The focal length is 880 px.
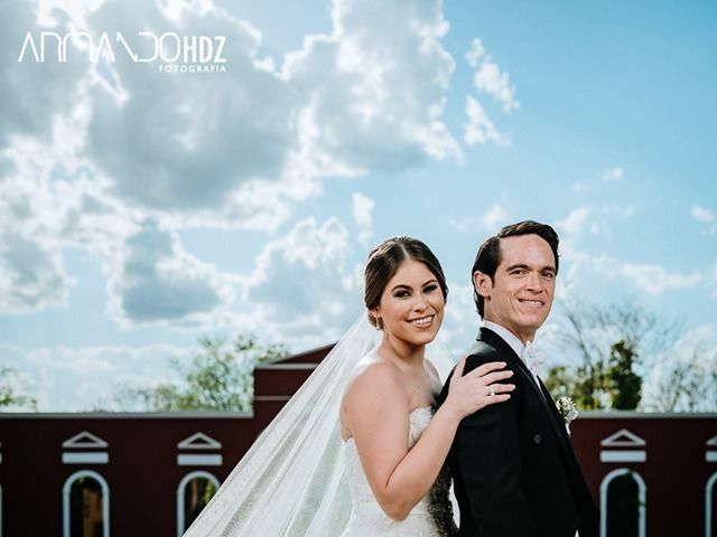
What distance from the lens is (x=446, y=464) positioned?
3.21m

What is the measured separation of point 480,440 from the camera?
9.04ft

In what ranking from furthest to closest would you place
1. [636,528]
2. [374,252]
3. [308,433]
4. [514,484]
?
[636,528], [308,433], [374,252], [514,484]

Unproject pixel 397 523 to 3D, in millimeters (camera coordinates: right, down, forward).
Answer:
(146, 960, 3311)

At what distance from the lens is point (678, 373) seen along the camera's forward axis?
3044 centimetres

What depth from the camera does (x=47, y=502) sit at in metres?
21.6

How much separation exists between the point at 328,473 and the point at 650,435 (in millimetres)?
18936

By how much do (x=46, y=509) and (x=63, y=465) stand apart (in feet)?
3.72

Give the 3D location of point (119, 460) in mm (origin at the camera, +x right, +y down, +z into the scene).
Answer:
(-5909, 4746, 21719)

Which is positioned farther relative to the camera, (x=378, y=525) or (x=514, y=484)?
(x=378, y=525)

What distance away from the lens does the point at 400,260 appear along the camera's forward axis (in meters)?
3.23

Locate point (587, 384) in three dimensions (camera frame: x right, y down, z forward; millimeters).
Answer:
(8041, 4070, 30859)

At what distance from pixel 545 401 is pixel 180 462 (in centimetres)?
1989

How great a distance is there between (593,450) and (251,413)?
838 centimetres

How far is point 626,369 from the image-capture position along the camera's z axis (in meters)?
27.9

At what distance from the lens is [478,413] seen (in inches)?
109

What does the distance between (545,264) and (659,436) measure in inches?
776

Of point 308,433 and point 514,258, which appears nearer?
point 514,258

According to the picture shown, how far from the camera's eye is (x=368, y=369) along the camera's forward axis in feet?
10.4

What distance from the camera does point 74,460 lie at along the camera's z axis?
21781 millimetres

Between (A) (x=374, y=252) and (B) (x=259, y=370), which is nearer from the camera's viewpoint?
(A) (x=374, y=252)

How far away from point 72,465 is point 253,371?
16.5 ft

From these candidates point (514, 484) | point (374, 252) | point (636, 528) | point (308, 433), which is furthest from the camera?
point (636, 528)
